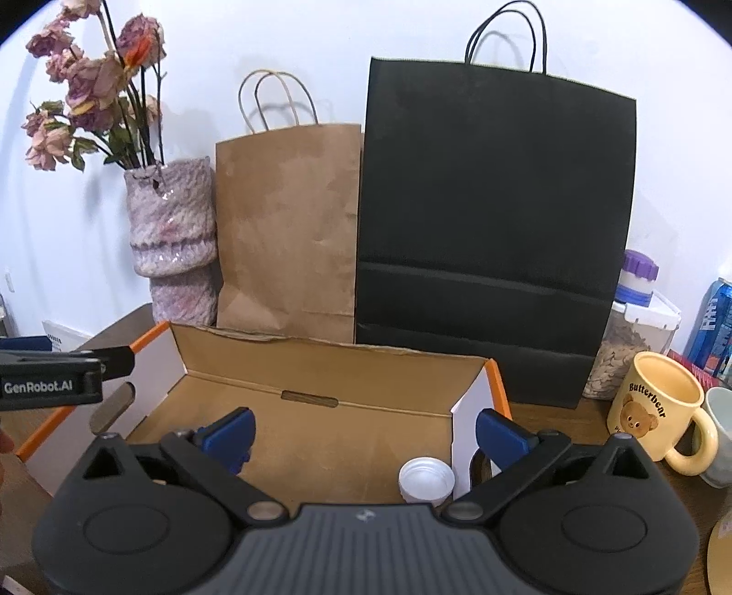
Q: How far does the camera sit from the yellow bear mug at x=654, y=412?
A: 222 millimetres
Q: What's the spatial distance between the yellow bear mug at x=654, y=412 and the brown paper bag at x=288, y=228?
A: 426 millimetres
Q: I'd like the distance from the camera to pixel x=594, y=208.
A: 235 millimetres
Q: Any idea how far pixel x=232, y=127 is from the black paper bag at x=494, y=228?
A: 378 millimetres
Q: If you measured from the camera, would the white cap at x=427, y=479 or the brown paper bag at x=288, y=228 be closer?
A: the white cap
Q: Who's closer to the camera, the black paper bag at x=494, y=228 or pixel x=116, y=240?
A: the black paper bag at x=494, y=228
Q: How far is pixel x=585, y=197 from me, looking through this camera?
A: 234 millimetres
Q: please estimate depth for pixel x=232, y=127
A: 391 millimetres
